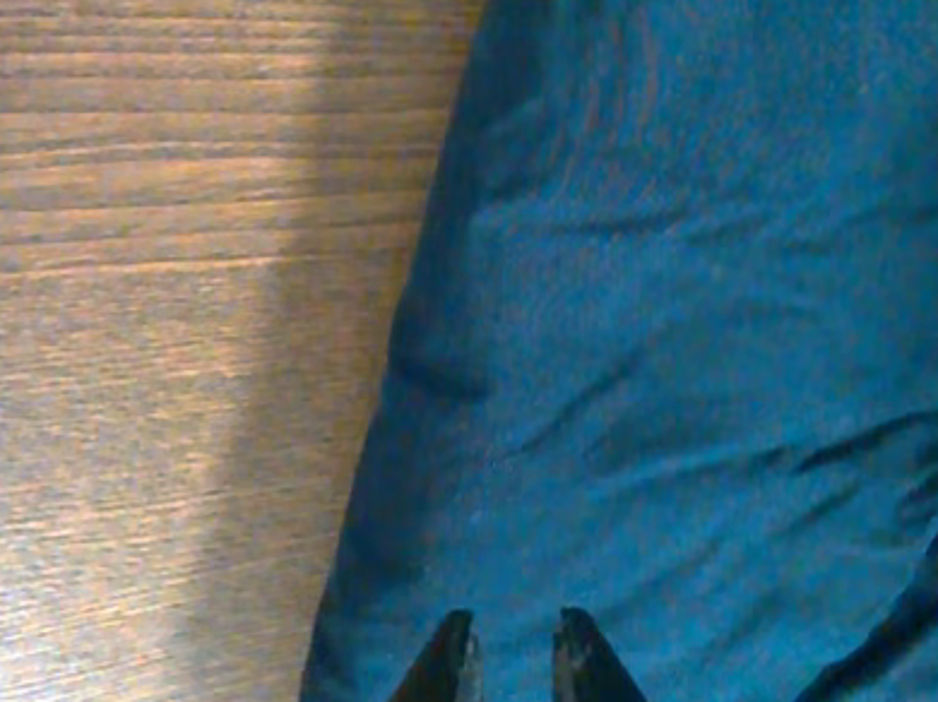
Must the jaws be moved left so they line up with the navy cloth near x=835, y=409?

no

Tell me the distance from the viewpoint to the navy cloth. Answer in a sentence.

The camera is 201mm from the navy cloth.

